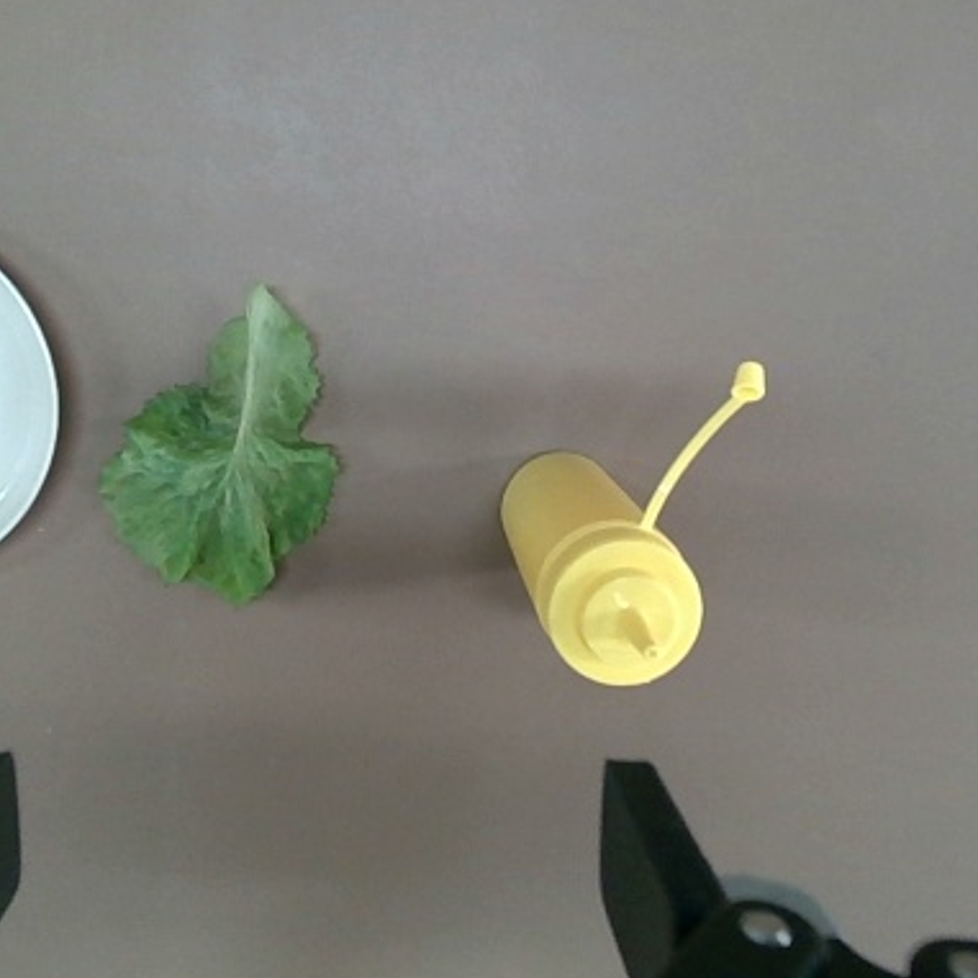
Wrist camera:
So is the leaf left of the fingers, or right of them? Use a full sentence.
To grasp the leaf, the jaws have to slide left.
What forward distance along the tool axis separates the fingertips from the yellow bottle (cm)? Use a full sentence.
The fingertips would draw even with the yellow bottle after a forward move of 21.7 cm.
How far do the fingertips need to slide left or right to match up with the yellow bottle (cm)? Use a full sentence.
Compared with the fingertips, the yellow bottle sits off to the side by 10.0 cm right.
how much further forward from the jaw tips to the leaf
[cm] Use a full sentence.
The along-axis distance from the fingertips to the leaf works out to 37.1 cm.
